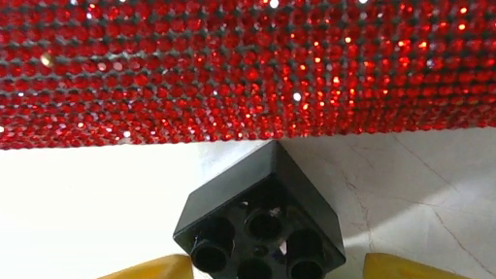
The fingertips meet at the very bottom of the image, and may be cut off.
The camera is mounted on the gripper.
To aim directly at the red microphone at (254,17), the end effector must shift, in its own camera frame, up.
